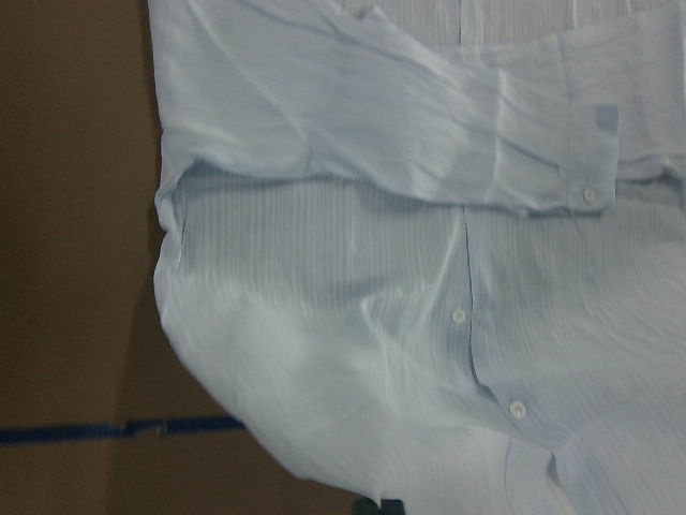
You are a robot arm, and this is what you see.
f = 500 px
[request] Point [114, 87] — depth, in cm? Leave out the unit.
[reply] 35.5
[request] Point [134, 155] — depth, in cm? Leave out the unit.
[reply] 35.5
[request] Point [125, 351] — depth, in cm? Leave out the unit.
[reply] 35.0
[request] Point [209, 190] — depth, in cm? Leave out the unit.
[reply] 36.1
